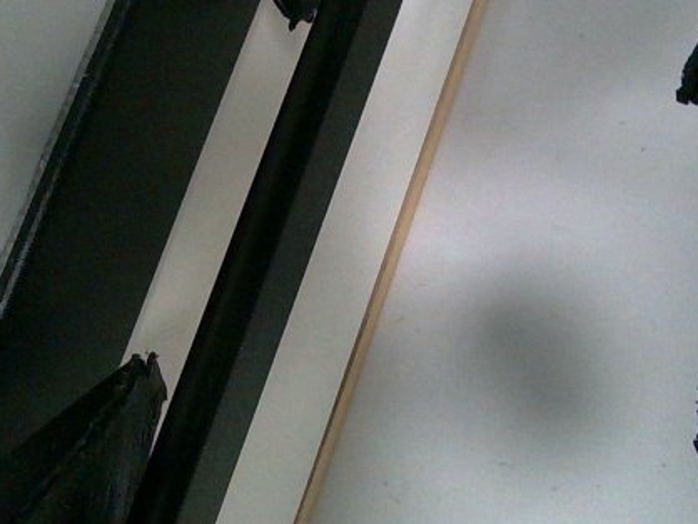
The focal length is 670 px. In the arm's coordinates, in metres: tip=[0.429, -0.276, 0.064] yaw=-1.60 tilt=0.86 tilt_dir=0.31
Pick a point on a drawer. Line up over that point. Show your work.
Drawer: at (60, 14)
Spot straight below the gripper: (526, 392)
Offset right in the image ≈ -0.038 m
Offset up in the image ≈ 0.043 m
Image right, in the arm's axes = (cos(yaw), sin(yaw)) = (cos(-1.60), sin(-1.60)) = (-0.029, -1.000)
Image up, in the arm's axes = (-sin(yaw), cos(yaw)) = (1.000, -0.029)
Move = offset right × image right + offset up × image up = -0.038 × (-0.029, -1.000) + 0.043 × (1.000, -0.029) = (0.044, 0.037) m
New position = tip + move = (0.429, -0.276) + (0.044, 0.037) = (0.473, -0.239) m
Distance to move = √(0.044² + 0.037²) = 0.057 m
Lined up to begin with (within 0.02 m)? 0.057 ≥ 0.02, so no
